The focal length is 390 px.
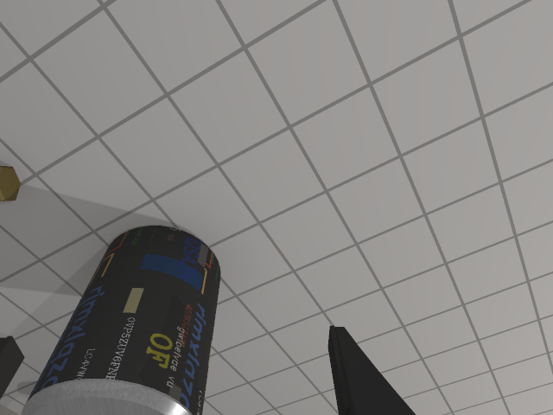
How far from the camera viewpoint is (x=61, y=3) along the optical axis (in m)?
0.174

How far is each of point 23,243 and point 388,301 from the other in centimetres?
24.4

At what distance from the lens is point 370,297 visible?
0.279 meters

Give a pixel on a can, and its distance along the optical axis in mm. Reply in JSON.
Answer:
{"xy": [137, 331], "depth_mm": 171}

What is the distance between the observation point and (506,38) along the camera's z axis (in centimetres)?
18.7

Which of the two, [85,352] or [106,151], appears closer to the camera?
[85,352]

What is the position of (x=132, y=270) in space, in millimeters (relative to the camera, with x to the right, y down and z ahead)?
(-74, 32, 202)

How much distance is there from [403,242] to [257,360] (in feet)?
0.498

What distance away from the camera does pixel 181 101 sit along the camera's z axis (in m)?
0.200

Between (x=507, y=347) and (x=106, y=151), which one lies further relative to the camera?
(x=507, y=347)

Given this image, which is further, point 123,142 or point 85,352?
point 123,142

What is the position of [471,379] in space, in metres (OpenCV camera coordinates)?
(0.166, 0.147, 0.336)

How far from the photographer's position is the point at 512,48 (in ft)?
0.622

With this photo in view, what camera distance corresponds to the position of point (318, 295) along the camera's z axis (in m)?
0.277

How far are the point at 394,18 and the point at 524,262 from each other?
0.186 m

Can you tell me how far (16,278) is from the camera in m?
0.262

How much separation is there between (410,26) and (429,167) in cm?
7.7

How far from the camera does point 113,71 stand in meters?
0.191
